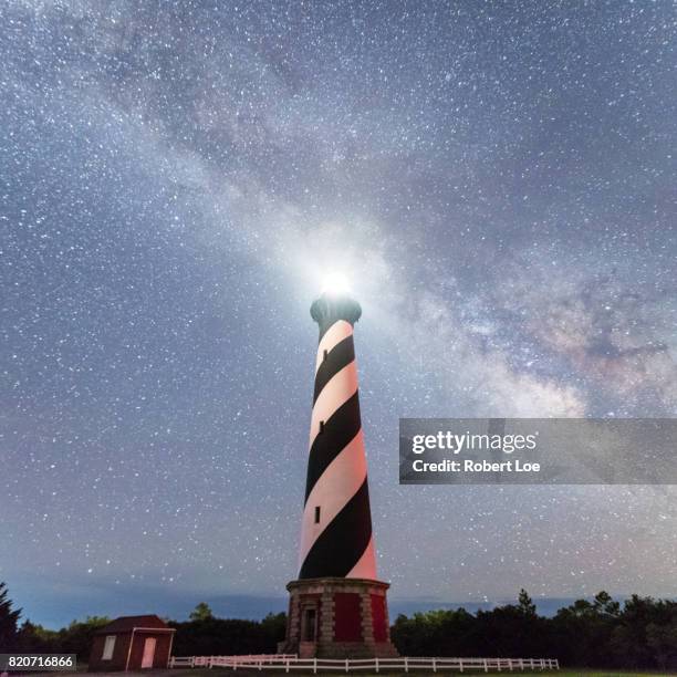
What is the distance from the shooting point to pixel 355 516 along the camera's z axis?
2834 centimetres

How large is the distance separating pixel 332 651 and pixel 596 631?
1912cm

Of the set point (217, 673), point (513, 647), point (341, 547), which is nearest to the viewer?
point (217, 673)

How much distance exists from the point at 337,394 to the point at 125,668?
57.6 ft

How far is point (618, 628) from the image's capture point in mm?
33094

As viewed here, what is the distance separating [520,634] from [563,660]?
277 cm

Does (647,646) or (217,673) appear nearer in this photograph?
(217,673)

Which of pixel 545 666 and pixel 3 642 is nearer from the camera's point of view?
pixel 545 666

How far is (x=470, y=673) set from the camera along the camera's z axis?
2395cm

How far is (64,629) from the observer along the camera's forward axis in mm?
53562

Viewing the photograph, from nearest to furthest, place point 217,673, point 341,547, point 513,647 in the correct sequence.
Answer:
point 217,673
point 341,547
point 513,647

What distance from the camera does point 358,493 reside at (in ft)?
95.4

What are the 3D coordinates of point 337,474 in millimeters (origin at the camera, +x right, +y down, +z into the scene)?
(-29, 7151, 29141)

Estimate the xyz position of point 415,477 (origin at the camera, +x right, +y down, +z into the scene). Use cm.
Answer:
(388, 701, 2788)

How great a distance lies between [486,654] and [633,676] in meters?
11.9

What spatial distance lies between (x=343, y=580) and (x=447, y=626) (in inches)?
606

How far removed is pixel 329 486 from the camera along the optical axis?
28.9 meters

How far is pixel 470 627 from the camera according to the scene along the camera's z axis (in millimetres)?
35906

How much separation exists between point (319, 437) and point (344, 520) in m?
4.80

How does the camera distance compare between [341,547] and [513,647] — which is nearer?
[341,547]

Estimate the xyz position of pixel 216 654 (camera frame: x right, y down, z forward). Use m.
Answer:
(-8.27, 21.36, 37.34)

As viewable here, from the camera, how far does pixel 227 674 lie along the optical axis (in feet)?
73.8

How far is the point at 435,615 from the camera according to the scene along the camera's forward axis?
51.8 meters
